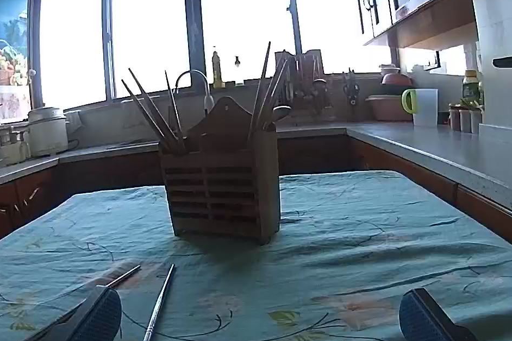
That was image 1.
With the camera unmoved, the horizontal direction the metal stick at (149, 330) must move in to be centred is right.
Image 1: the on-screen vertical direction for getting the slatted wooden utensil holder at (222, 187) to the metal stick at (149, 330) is down
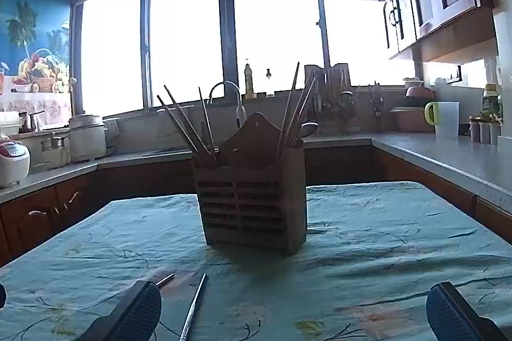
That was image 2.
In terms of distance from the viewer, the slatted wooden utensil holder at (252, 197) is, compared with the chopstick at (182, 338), farther.
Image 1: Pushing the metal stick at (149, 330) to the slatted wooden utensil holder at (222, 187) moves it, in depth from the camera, farther
